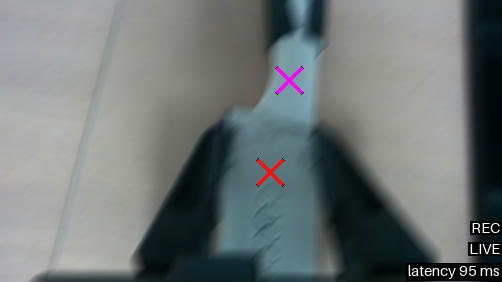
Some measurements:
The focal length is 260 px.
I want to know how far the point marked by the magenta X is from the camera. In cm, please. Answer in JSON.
{"value_cm": 13}
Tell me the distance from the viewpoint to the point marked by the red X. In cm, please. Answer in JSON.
{"value_cm": 12}
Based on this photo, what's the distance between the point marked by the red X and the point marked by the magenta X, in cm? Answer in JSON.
{"value_cm": 5}
